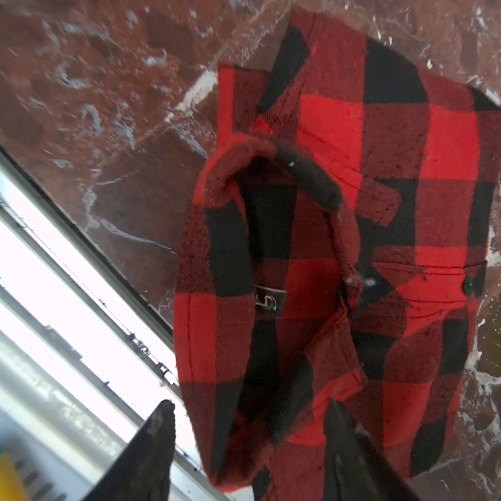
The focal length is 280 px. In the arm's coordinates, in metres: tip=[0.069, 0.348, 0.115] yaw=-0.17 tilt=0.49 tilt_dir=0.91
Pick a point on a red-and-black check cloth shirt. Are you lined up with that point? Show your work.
Red-and-black check cloth shirt: at (342, 107)
Spot straight below the gripper: (225, 370)
Gap right in the image ~ 0.067 m
Gap up in the image ~ 0.122 m
Image right, in the arm's axes = (cos(yaw), sin(yaw)) = (cos(-0.17), sin(-0.17)) = (0.986, -0.169)
Image up, in the arm's axes = (-sin(yaw), cos(yaw)) = (0.169, 0.986)
Move = gap right * image right + gap up * image up = 0.067 * (0.986, -0.169) + 0.122 * (0.169, 0.986) = (0.087, 0.109) m
Target = tip + move = (0.069, 0.348) + (0.087, 0.109) = (0.156, 0.457) m
Length of the move = sqrt(0.087**2 + 0.109**2) = 0.139 m
Lined up (within 0.02 m)? 0.139 >= 0.02, so no
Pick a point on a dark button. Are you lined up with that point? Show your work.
Dark button: at (467, 286)
Spot straight below the gripper: (225, 370)
Gap right in the image ~ 0.159 m
Gap up in the image ~ 0.028 m
Image right, in the arm's axes = (cos(yaw), sin(yaw)) = (cos(-0.17), sin(-0.17)) = (0.986, -0.169)
Image up, in the arm's axes = (-sin(yaw), cos(yaw)) = (0.169, 0.986)
Move = gap right * image right + gap up * image up = 0.159 * (0.986, -0.169) + 0.028 * (0.169, 0.986) = (0.162, 0.001) m
Target = tip + move = (0.069, 0.348) + (0.162, 0.001) = (0.231, 0.349) m
Length of the move = sqrt(0.162**2 + 0.001**2) = 0.162 m
Lined up (within 0.02 m)? 0.162 >= 0.02, so no
